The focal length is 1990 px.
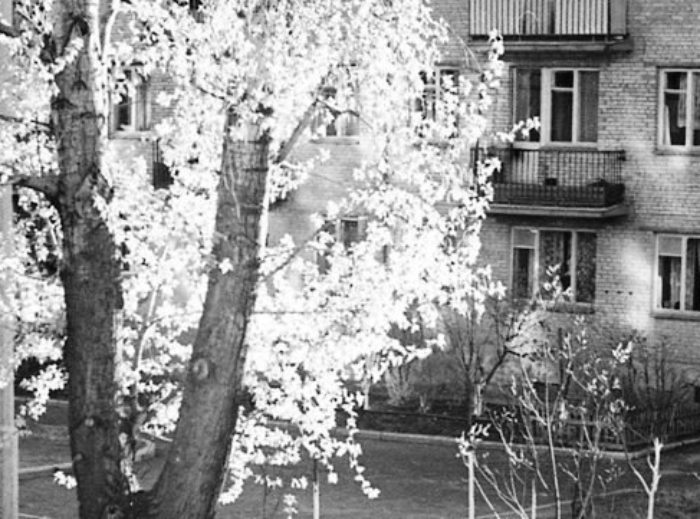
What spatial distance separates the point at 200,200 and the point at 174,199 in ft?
0.79

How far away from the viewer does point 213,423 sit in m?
14.4

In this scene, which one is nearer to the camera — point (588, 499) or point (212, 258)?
point (212, 258)

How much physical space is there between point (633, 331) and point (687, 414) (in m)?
2.27

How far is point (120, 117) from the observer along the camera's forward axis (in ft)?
135

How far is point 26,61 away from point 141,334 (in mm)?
2378

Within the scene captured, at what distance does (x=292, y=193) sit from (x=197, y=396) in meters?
23.1

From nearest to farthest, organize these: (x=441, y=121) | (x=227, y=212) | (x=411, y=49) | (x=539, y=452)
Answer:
1. (x=227, y=212)
2. (x=411, y=49)
3. (x=441, y=121)
4. (x=539, y=452)

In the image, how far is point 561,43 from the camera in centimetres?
3434

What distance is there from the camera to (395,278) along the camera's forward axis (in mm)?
17508

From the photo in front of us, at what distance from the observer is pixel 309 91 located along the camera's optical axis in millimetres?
15396

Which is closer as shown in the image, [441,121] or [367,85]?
[367,85]

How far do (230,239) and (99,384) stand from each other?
1.43 m

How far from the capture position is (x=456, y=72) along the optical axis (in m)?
35.0

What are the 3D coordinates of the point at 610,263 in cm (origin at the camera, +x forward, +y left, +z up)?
(3445, -447, -8)

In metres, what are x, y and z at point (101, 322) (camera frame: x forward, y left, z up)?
(14.49, 1.82, -0.46)

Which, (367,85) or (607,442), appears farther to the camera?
(607,442)

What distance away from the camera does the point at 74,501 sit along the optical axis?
25916mm

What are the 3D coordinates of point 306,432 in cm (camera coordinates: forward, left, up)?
(1814, 39, -158)

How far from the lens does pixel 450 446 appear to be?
1228 inches

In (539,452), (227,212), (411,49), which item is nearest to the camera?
(227,212)

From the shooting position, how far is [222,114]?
16.5 metres

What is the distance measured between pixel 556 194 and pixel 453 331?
295cm
